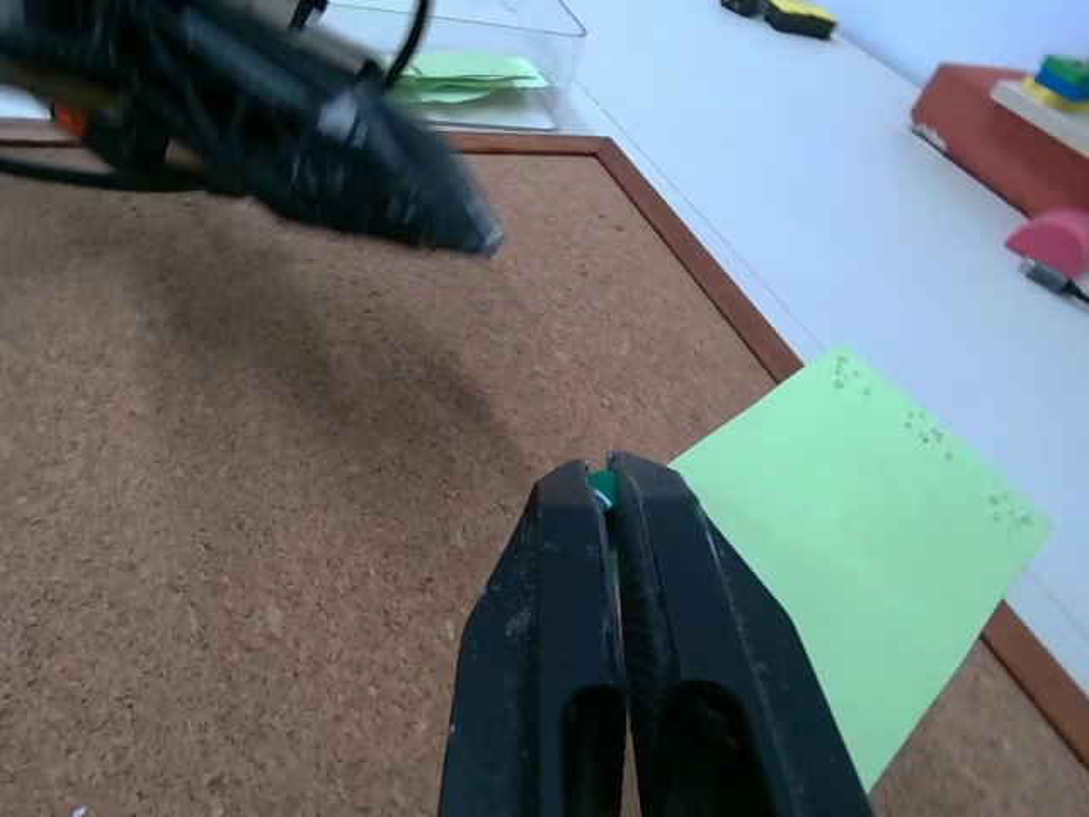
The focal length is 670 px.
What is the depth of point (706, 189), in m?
0.381
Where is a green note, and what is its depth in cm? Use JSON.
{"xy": [887, 537], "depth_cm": 12.8}
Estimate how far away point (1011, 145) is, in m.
0.467
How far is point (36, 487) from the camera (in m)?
0.160
